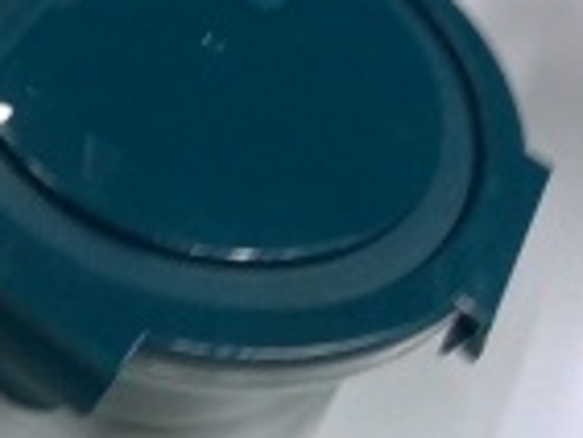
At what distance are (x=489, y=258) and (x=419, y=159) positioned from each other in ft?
0.081

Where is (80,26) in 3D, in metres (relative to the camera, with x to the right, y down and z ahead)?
(-0.045, -0.041, 0.184)

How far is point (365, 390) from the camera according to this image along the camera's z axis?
241mm

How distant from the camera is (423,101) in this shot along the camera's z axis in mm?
208

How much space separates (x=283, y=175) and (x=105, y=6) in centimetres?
5.5

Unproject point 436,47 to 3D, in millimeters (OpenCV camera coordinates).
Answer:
(33, -41, 223)

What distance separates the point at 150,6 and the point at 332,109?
0.046m

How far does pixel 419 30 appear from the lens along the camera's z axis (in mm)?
224

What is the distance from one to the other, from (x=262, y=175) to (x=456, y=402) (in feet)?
0.334

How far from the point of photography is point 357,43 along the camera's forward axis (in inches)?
8.34

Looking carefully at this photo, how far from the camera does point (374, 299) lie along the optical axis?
0.175 meters

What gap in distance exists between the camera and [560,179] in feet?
1.024

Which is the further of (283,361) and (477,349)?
(477,349)

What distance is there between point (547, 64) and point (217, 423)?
0.649 ft

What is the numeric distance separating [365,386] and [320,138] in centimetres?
8.0

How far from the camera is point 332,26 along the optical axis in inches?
8.35

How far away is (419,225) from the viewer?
0.190 meters

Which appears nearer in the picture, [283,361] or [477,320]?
[283,361]

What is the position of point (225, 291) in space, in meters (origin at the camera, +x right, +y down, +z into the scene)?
(-0.012, 0.013, 0.162)

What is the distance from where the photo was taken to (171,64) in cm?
18.7
